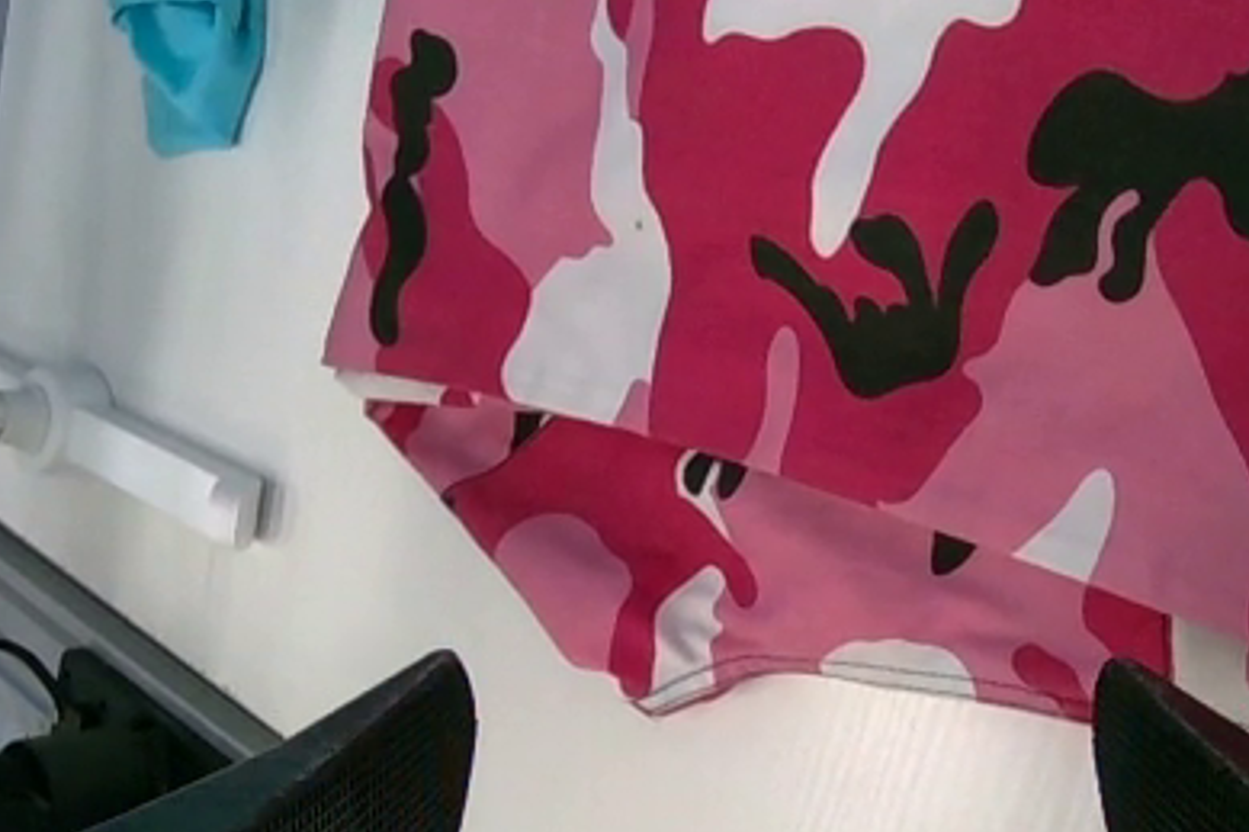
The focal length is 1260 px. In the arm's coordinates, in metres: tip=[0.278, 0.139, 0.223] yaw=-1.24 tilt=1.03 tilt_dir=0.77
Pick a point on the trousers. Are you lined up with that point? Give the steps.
Trousers: at (829, 595)
Going straight down, the gripper lands at: (1232, 610)
Offset right in the image ≈ -0.119 m
Offset up in the image ≈ -0.001 m
Image right, in the arm's axes = (cos(yaw), sin(yaw)) = (cos(-1.24), sin(-1.24)) = (0.325, -0.946)
Image up, in the arm's axes = (-sin(yaw), cos(yaw)) = (0.946, 0.325)
Move = offset right × image right + offset up × image up = -0.119 × (0.325, -0.946) + (-0.001) × (0.946, 0.325) = (-0.040, 0.112) m
New position = tip + move = (0.278, 0.139) + (-0.040, 0.112) = (0.238, 0.251) m
Distance to move = √((-0.040)² + 0.112²) = 0.119 m
Lined up (within 0.02 m)? 0.119 ≥ 0.02, so no
